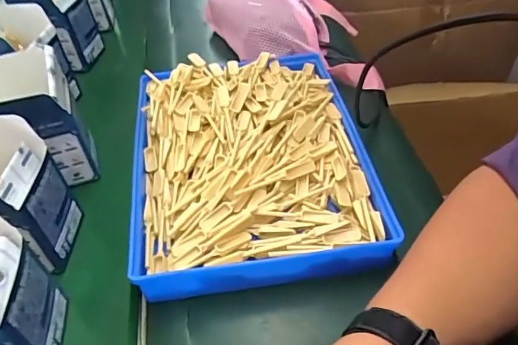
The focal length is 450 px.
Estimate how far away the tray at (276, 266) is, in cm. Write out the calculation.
Edge pixels: (128, 233), (405, 233)
Actual size ≈ 29.4 cm
Size in the image = 405 - 128 = 277 px
Depth = focal length * actual size / size in the image = 450 * 29.4 / 277 = 47.8 cm
